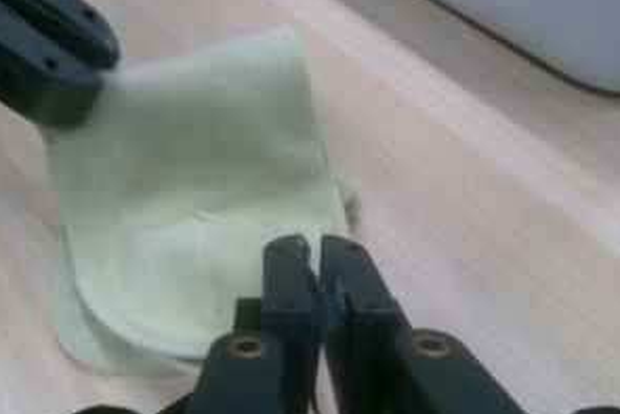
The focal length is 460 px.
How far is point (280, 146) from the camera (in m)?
0.125
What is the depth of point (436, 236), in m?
0.151
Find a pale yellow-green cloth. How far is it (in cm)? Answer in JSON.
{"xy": [192, 177], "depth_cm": 13.2}
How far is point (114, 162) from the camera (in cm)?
12.7
